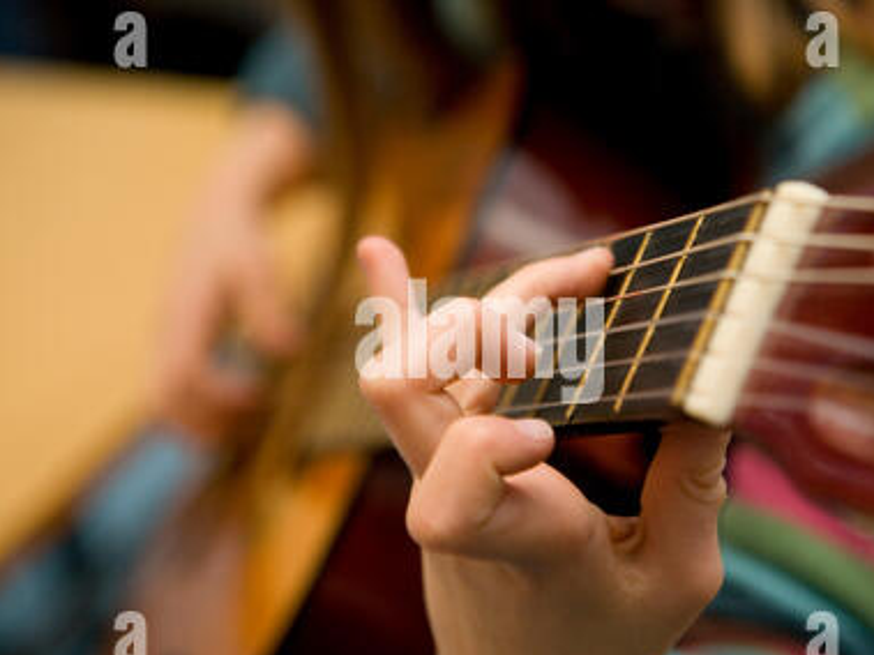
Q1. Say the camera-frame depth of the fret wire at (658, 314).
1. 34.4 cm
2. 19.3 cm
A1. 1

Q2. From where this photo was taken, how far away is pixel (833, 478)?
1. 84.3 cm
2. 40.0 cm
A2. 2

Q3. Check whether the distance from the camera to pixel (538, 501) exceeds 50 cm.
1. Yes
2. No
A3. 2

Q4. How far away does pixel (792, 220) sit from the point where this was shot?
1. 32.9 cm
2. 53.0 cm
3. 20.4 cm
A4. 1

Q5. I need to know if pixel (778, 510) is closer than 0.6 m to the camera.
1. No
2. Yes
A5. 2

